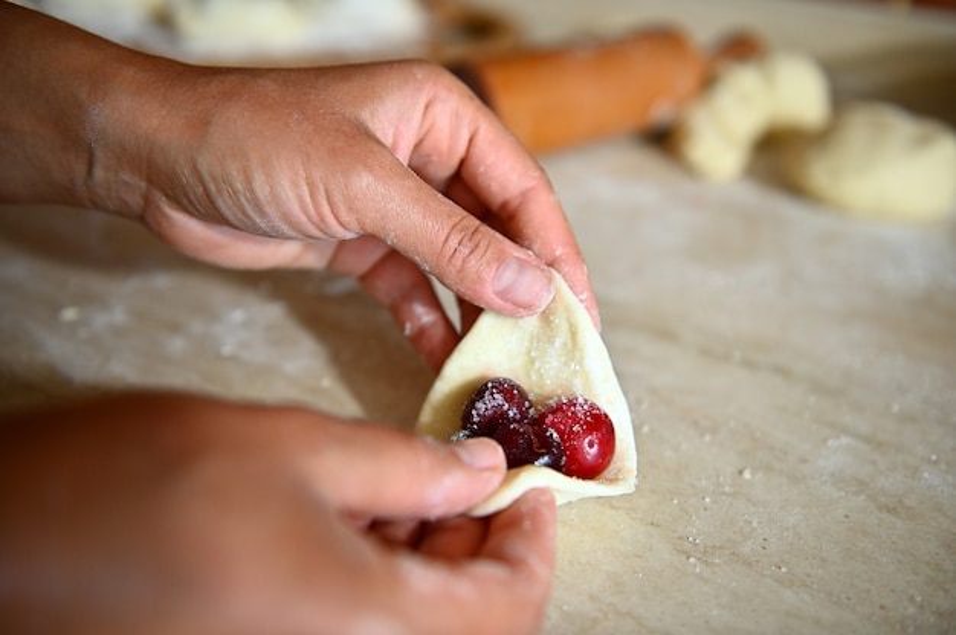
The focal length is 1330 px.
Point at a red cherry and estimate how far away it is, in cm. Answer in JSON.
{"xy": [581, 434], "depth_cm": 39.6}
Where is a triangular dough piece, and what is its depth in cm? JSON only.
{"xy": [544, 377], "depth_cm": 42.3}
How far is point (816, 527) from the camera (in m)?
0.405
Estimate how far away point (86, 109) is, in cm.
42.9
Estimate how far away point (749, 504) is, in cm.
41.4
